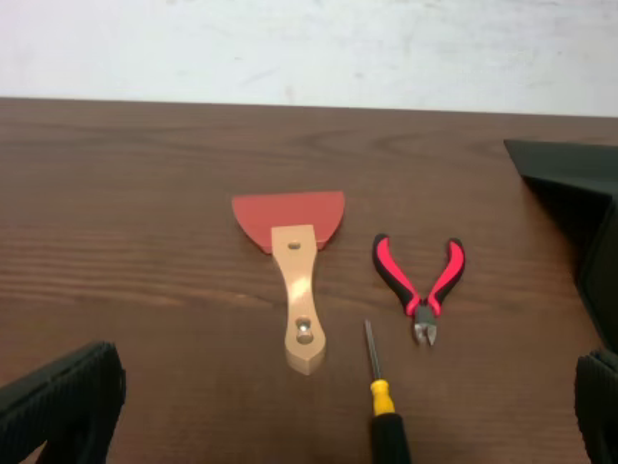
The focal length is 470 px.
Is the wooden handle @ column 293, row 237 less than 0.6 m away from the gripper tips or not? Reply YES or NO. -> YES.
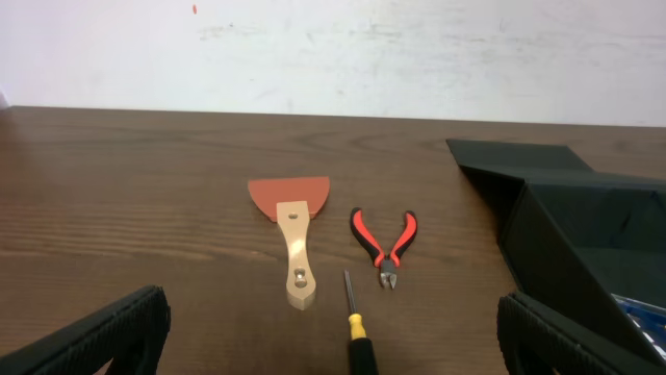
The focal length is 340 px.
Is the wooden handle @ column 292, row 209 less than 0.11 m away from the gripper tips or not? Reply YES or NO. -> NO.
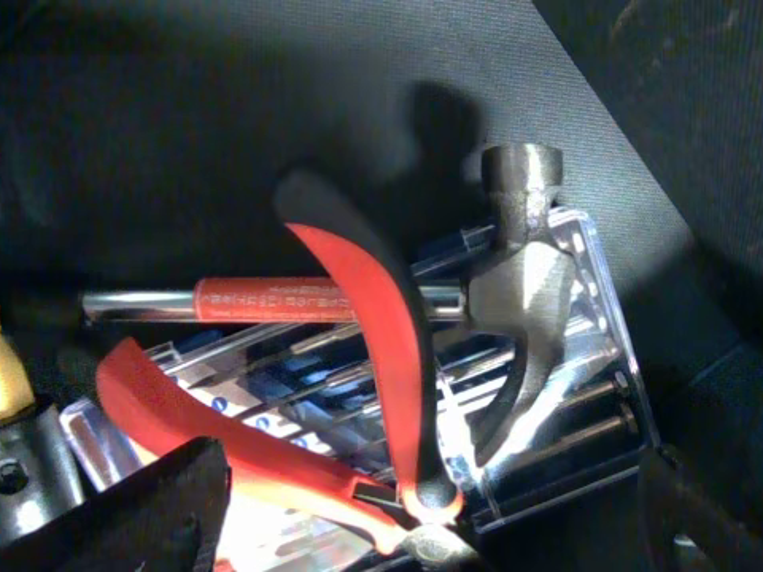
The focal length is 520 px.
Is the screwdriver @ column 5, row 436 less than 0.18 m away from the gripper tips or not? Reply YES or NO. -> YES.
